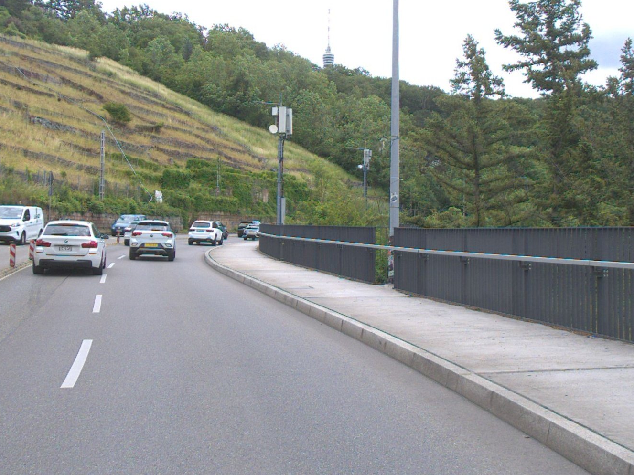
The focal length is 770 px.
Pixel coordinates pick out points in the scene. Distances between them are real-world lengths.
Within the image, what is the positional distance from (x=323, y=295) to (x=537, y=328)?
5.53 meters

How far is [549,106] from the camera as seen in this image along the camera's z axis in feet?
79.8

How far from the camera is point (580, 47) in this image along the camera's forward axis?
2596 centimetres

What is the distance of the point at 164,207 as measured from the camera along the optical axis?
78.8 metres

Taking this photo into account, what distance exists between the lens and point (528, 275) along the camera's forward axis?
11.6 m

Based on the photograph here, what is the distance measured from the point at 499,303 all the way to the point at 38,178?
165ft

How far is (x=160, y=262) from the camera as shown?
29225mm

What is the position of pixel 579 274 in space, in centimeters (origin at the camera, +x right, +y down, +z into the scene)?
(347, 46, 1042)

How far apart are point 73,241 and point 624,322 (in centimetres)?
1441

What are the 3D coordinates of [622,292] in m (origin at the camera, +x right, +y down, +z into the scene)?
(3.65, 0.63, 9.46)

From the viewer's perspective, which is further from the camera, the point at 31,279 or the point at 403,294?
the point at 31,279

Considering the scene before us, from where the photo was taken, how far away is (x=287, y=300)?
15362 millimetres

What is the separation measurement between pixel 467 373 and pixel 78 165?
232 feet

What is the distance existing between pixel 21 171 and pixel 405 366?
55547 millimetres

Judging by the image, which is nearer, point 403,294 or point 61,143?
point 403,294

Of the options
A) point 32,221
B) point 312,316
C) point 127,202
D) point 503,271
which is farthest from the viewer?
point 127,202

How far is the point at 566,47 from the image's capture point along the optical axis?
77.6 feet

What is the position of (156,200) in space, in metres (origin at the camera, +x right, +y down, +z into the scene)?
(-16.53, -3.62, 78.97)

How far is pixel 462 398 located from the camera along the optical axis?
701 centimetres

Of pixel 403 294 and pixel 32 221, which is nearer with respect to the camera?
pixel 403 294

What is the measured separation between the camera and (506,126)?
94.8 ft

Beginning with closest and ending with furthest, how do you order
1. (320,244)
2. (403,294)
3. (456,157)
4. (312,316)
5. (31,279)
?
(312,316) < (403,294) < (31,279) < (320,244) < (456,157)

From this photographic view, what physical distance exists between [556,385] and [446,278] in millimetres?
7770
